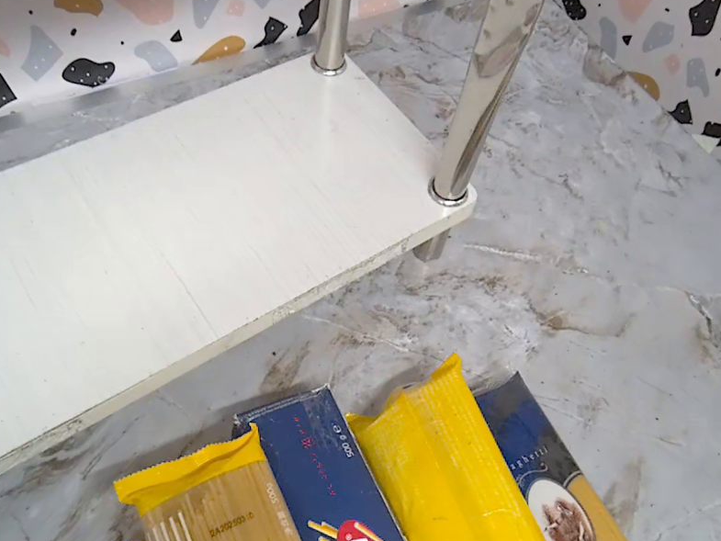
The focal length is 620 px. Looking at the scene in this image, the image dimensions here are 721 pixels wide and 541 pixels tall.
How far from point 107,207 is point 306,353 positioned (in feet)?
0.566

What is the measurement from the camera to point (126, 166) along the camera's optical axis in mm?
464

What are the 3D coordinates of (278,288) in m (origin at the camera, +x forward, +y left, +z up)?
(0.418, 0.056, -0.014)

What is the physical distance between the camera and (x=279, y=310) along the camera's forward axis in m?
0.414

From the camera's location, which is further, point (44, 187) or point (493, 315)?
point (493, 315)

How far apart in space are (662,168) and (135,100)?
512 mm

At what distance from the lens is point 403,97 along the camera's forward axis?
660mm

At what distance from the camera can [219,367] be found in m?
0.449

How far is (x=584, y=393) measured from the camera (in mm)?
482

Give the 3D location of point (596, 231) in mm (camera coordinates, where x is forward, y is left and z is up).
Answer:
(586, -211, 27)

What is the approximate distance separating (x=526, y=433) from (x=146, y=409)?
26.8 cm

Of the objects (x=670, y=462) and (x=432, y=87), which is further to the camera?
(x=432, y=87)

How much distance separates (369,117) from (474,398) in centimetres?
23.3

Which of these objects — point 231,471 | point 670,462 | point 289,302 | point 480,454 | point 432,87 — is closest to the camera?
point 231,471

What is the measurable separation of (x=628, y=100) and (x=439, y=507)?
0.500m

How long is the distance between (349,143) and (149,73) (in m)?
0.271

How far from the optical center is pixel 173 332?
387mm

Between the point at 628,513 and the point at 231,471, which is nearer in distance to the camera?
the point at 231,471

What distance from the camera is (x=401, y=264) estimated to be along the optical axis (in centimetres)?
53.2

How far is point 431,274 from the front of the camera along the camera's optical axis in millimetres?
531

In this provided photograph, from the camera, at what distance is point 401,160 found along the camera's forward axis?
50.8 centimetres

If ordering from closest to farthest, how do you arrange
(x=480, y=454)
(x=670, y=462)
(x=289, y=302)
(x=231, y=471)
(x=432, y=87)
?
1. (x=231, y=471)
2. (x=480, y=454)
3. (x=289, y=302)
4. (x=670, y=462)
5. (x=432, y=87)

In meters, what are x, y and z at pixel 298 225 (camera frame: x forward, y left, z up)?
(0.454, 0.046, 0.027)
